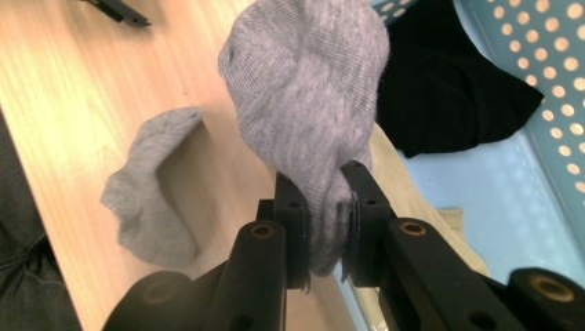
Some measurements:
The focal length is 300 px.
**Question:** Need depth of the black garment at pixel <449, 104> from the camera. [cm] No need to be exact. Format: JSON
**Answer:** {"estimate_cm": 24}

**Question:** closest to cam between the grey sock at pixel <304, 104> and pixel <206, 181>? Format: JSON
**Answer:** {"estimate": "grey sock at pixel <304, 104>"}

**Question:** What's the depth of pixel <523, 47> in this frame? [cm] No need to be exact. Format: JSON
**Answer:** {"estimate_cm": 23}

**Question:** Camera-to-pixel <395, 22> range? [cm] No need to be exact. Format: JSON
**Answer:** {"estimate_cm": 24}

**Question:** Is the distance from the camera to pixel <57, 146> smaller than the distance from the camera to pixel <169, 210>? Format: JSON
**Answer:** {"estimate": false}

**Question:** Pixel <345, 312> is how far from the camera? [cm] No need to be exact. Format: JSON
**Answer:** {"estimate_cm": 24}

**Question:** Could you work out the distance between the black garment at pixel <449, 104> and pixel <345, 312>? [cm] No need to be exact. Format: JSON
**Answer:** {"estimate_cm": 19}

